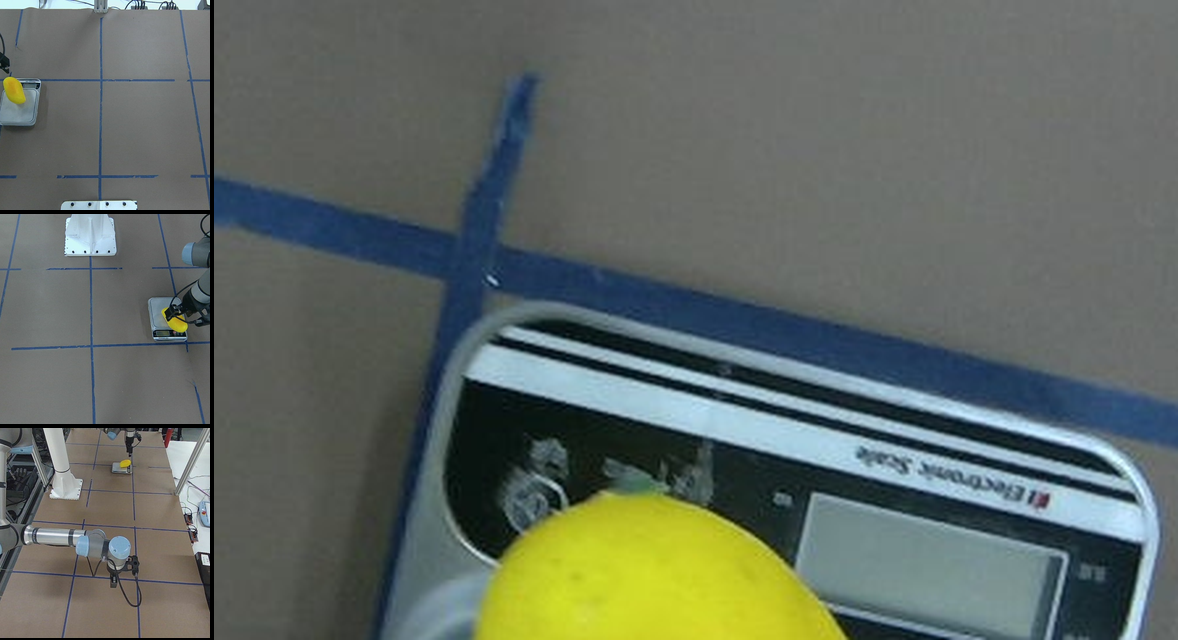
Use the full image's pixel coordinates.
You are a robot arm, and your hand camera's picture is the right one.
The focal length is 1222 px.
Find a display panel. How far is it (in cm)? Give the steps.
Pixel: (924, 572)
Opposite edges: (801, 547), (1053, 605)
Size in pixels = sqrt((1053 - 801)^2 + (605 - 547)^2) = 259 px
Actual size: about 5.1 cm
Distance = focal length * actual size / size in pixels = 1222 * 5.1 / 259 = 24.1 cm
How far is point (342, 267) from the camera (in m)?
0.25
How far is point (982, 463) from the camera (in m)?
0.23
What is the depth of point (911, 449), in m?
0.23
